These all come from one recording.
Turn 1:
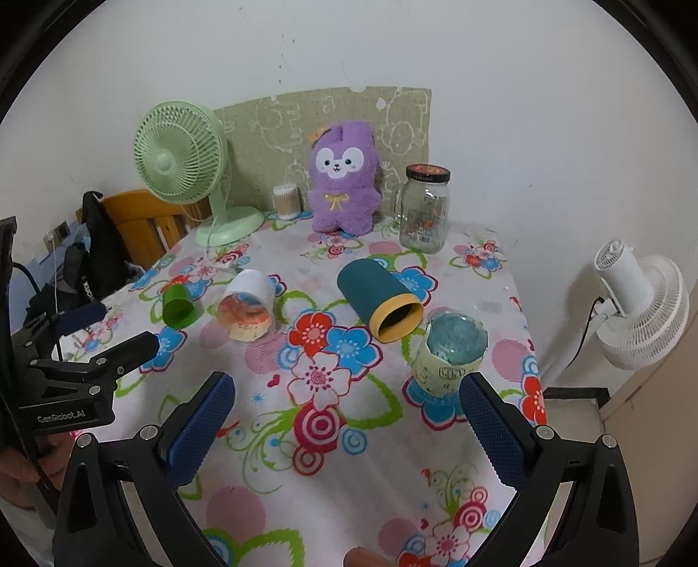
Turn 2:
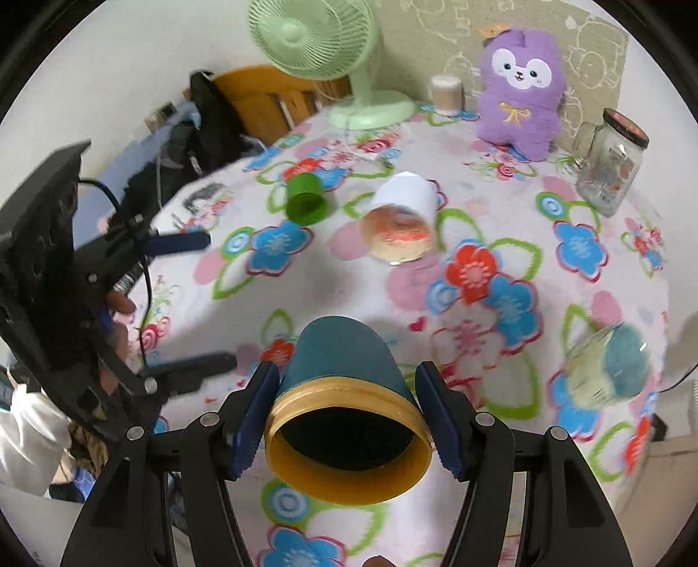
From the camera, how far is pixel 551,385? 7 in, roughly.
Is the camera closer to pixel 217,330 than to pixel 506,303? No
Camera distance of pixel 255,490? Somewhere near 8 in.
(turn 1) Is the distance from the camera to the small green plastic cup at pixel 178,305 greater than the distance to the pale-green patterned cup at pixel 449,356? Yes
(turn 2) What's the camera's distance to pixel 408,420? It's about 3 in away.
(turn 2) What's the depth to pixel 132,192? Around 32 in.
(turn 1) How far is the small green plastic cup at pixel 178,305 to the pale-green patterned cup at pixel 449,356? 14 in
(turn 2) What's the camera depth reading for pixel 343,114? Roughly 17 in from the viewpoint.
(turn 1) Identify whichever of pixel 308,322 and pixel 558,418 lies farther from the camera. That would be pixel 558,418.
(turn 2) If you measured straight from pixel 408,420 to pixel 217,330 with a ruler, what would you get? Roughly 10 in in a straight line.
